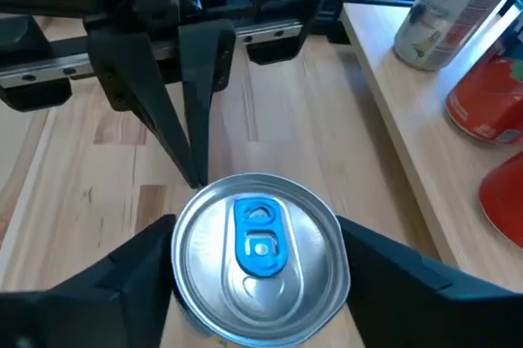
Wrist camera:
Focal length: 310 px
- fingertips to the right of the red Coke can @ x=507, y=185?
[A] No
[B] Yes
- A
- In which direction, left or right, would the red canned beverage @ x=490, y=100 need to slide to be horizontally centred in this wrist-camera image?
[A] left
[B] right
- A
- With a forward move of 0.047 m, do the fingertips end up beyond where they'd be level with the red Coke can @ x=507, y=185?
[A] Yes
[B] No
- B
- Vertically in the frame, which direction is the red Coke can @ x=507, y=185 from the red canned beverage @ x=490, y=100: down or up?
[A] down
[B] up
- A
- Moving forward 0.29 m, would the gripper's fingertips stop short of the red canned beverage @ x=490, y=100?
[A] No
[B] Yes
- A
